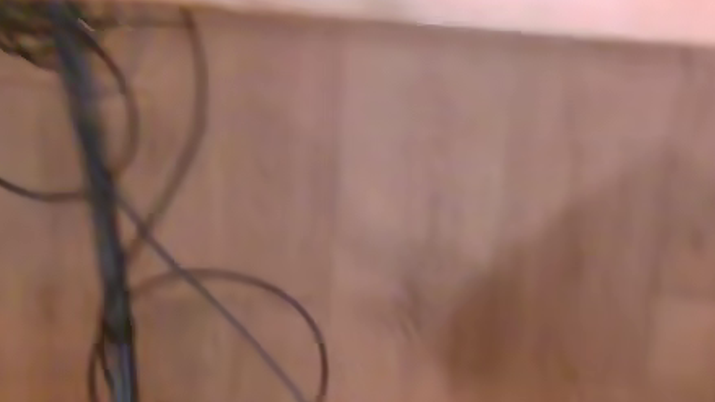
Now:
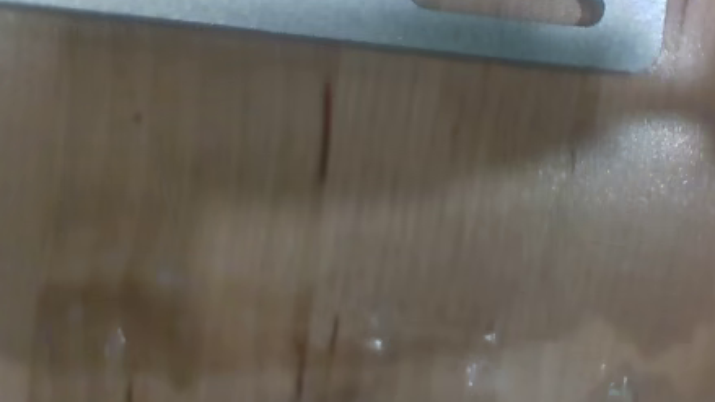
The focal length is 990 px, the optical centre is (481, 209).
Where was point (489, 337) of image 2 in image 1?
out of view
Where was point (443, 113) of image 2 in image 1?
out of view
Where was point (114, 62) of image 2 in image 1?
out of view
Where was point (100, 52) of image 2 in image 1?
out of view
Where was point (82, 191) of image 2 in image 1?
out of view
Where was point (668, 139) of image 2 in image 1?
out of view
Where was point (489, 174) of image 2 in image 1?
out of view
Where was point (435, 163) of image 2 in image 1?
out of view
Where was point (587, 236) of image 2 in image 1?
out of view
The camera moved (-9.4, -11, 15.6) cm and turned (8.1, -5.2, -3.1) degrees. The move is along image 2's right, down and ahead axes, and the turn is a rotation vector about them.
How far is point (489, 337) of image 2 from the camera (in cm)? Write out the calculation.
Same point in image 1: out of view, so can't triangulate
Depth ≈ 17.0 cm
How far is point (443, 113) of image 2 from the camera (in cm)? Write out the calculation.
Same point in image 1: out of view, so can't triangulate
Depth ≈ 16.4 cm
